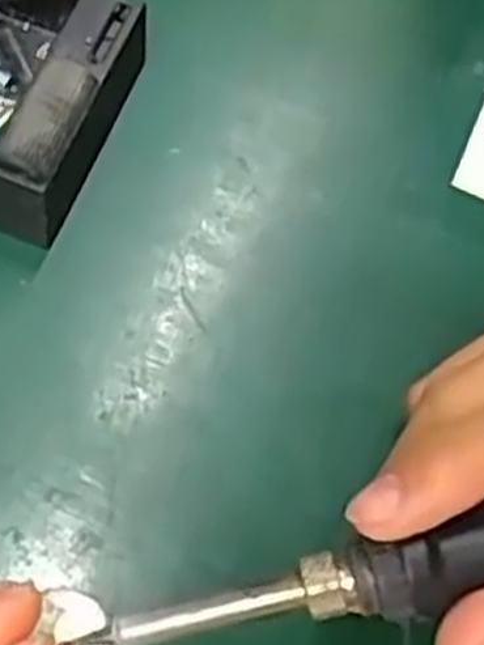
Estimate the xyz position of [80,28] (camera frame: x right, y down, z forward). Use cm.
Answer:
(-4.8, -8.8, 29.9)

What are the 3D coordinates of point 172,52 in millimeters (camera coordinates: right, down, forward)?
(-24, -93, 348)

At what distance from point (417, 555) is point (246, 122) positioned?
156mm

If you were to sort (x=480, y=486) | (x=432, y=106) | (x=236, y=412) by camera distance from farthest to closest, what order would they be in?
(x=432, y=106)
(x=236, y=412)
(x=480, y=486)

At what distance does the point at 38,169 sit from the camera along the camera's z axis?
10.76 inches

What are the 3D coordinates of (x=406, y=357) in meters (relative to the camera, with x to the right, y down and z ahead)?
(0.046, 0.009, 0.300)

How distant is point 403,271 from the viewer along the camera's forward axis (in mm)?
316

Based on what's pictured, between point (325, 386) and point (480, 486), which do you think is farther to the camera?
point (325, 386)

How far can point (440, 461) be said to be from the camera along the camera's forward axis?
0.740 ft

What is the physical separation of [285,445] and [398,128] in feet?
0.391

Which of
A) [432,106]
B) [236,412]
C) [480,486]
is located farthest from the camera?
[432,106]

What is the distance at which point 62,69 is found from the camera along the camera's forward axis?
0.936 ft

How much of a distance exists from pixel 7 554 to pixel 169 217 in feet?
0.358

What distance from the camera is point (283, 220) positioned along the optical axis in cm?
31.9

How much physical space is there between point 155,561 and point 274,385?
0.057m

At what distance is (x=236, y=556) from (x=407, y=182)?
13.1cm

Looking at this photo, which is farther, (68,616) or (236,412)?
(236,412)

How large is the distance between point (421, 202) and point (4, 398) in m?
0.144

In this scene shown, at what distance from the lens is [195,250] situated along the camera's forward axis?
1.016 feet

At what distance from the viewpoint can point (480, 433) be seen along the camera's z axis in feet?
0.740

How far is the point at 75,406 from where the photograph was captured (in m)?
0.288

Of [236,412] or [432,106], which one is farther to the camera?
[432,106]

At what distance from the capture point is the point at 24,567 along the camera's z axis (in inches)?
10.61
